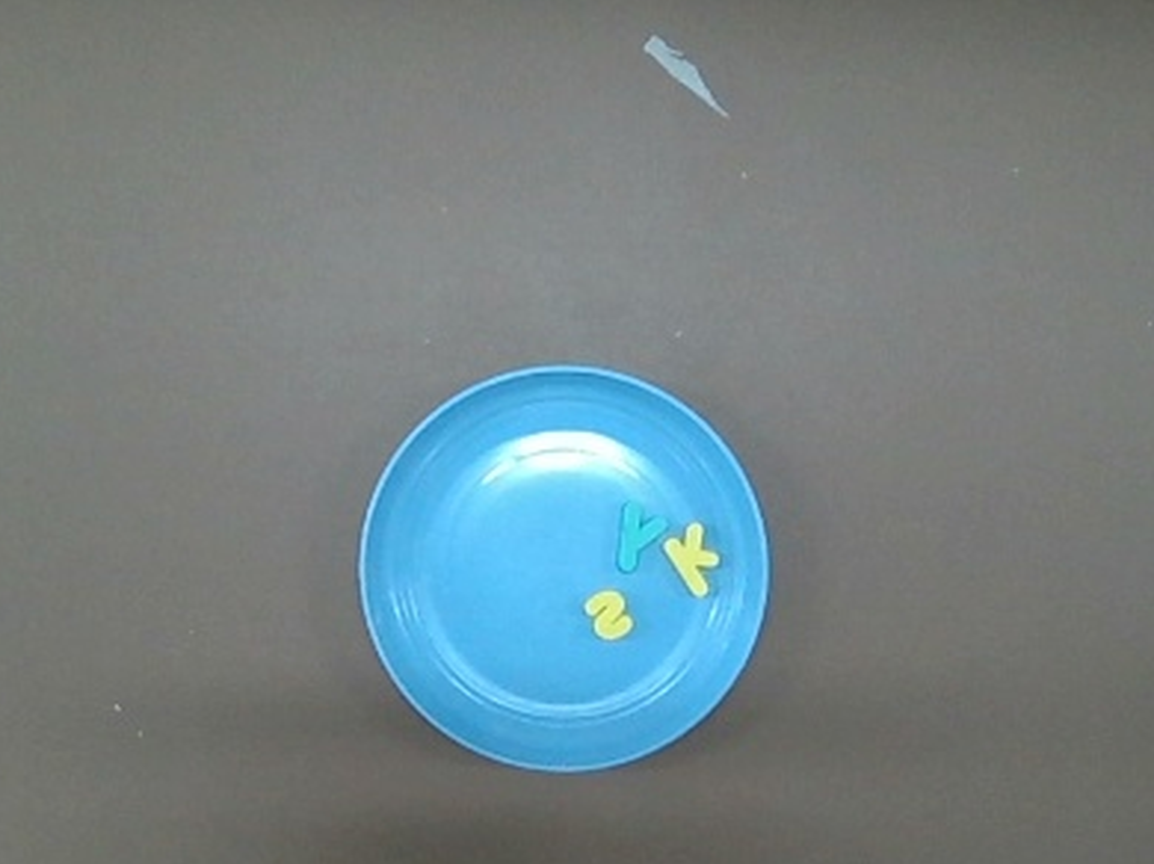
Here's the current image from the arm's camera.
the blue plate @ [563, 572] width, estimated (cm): 19.7
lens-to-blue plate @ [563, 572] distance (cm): 57.4
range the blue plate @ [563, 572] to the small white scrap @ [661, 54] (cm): 26.2
